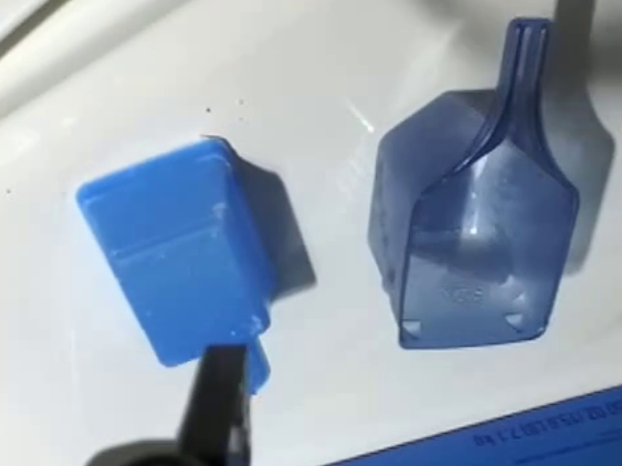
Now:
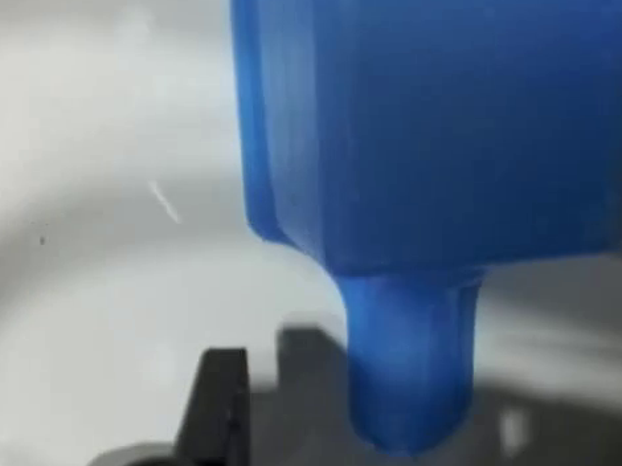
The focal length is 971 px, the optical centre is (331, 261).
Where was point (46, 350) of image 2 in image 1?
[73, 406]
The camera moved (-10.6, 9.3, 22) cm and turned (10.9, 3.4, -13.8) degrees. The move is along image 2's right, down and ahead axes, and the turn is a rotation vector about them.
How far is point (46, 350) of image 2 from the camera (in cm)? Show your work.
In image 1: (73, 406)
Lens distortion: small
Corrected for the turn = (73, 406) rotated by (-10.9, -3.4, 13.8) degrees = (-54, 527)
Shift in y = 527 - 350 = 177 px
Pixels from centre = 527 - 261 = 266 px
Depth = (focal length · move down - pixels from centre · move ahead) / shift = (971 · 9.3 - 266 · 22) / 177 = (9030.3 - 5852) / 177 = 3178.3 / 177 = 18.0 cm
